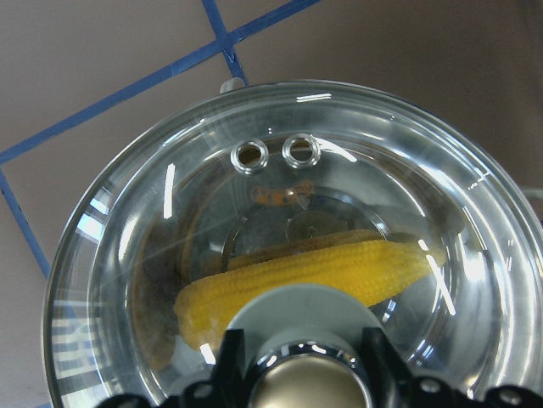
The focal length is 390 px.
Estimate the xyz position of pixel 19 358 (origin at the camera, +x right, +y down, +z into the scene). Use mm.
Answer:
(-255, 156, 387)

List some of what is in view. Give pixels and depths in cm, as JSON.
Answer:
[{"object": "corn", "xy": [322, 272], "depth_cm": 24.5}, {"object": "lid", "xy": [161, 255], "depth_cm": 24.4}, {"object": "knob", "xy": [303, 378], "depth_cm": 13.1}]

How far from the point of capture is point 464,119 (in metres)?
0.304

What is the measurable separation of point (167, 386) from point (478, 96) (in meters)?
0.300

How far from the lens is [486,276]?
0.211m

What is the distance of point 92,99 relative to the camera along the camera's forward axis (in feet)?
1.109

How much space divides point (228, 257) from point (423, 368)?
0.496ft

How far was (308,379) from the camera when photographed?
0.429ft

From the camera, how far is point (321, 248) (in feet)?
0.870

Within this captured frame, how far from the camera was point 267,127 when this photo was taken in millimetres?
212

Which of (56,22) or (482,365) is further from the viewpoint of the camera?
(56,22)

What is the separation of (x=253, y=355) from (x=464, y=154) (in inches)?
5.15

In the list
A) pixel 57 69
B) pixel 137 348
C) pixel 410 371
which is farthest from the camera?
pixel 57 69

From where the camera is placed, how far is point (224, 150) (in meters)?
0.220

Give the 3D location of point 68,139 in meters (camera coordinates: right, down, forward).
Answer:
(-0.184, -0.054, 0.346)

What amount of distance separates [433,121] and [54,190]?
1.068 ft

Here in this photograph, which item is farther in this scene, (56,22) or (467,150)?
(56,22)

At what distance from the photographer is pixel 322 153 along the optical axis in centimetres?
23.4
